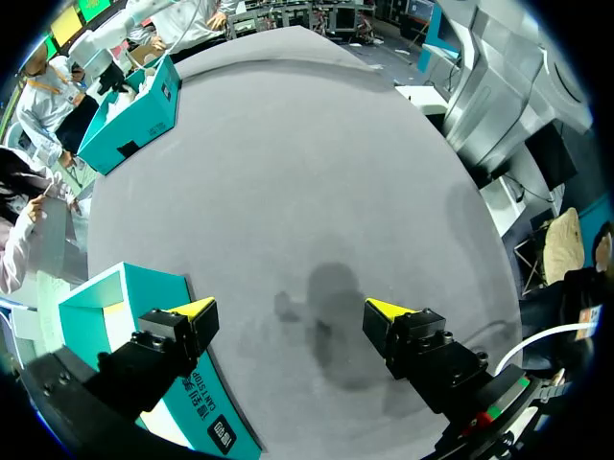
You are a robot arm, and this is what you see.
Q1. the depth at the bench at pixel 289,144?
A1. The bench at pixel 289,144 sits about 36.7 centimetres away.

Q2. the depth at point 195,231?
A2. Point 195,231 sits about 32.2 centimetres away.

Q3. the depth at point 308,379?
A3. Point 308,379 sits about 24.2 centimetres away.

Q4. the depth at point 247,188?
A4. Point 247,188 sits about 34.1 centimetres away.

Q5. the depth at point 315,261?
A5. Point 315,261 sits about 29.8 centimetres away.

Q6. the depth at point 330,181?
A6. Point 330,181 sits about 33.7 centimetres away.

